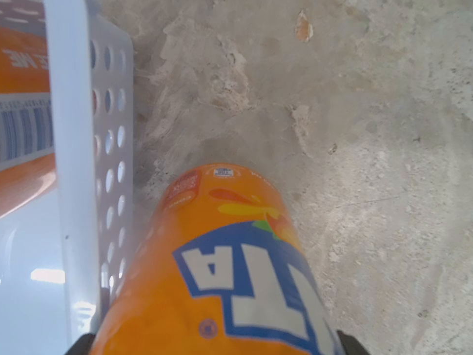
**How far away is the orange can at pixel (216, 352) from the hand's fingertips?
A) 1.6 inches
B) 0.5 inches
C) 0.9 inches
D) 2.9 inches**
A

